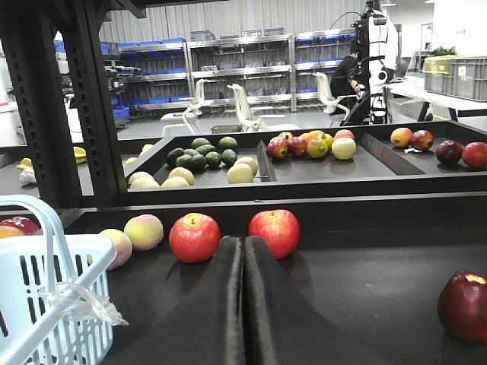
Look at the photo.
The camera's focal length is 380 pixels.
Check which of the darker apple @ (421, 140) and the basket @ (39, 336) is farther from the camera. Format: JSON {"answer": "darker apple"}
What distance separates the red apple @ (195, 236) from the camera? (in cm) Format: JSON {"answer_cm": 69.6}
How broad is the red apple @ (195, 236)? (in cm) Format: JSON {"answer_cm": 9.5}
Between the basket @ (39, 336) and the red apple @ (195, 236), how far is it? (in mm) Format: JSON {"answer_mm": 369}
